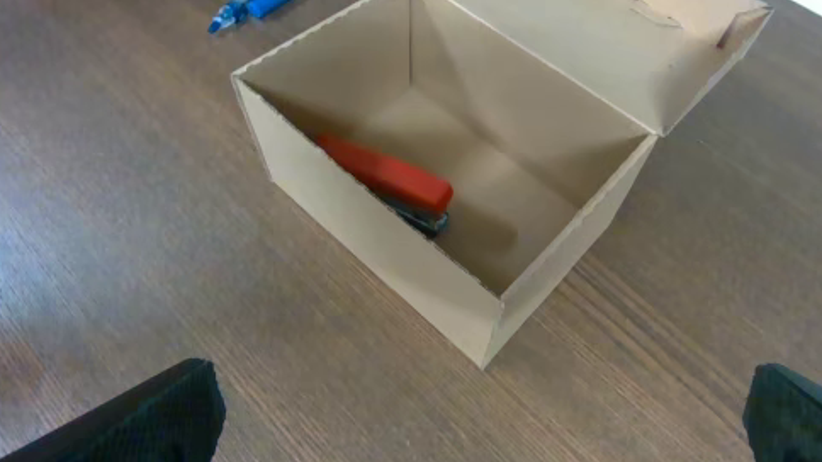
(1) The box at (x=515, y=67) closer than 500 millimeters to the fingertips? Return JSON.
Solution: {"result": true}
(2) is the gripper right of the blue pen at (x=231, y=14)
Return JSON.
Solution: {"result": true}
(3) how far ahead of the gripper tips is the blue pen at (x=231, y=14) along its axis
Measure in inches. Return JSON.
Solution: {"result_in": 15.6}
